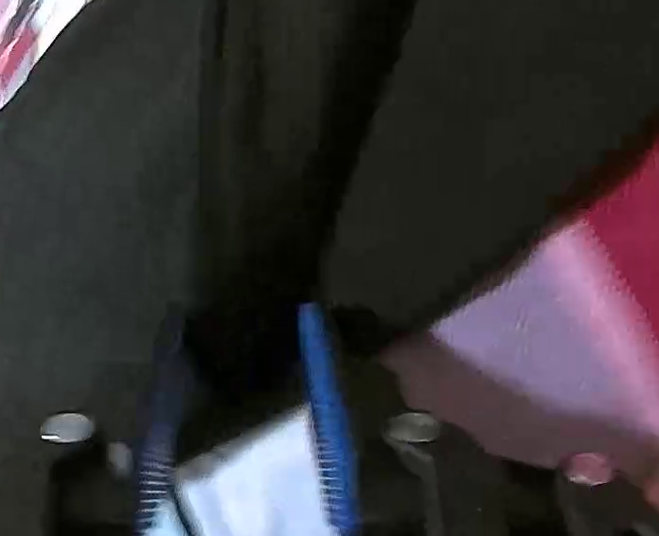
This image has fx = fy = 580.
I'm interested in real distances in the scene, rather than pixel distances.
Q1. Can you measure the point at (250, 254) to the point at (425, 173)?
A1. Just about 4.7 cm.

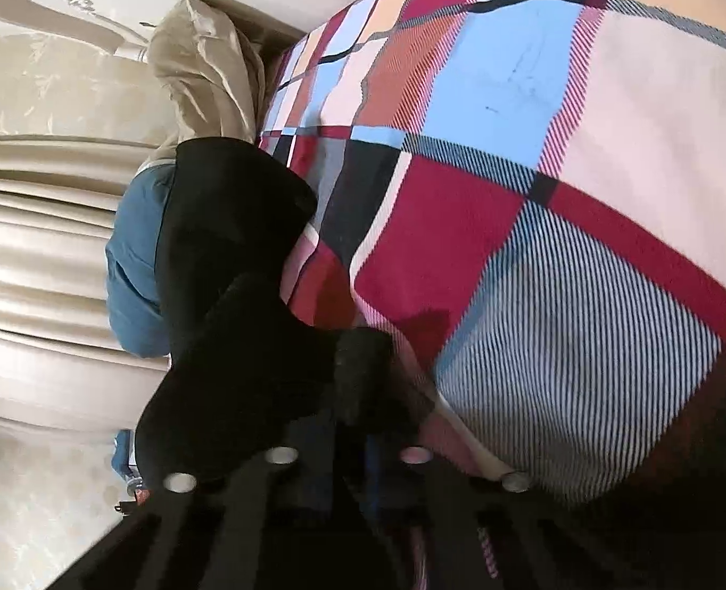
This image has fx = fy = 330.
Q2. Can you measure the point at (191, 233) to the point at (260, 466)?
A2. Just about 15.9 cm.

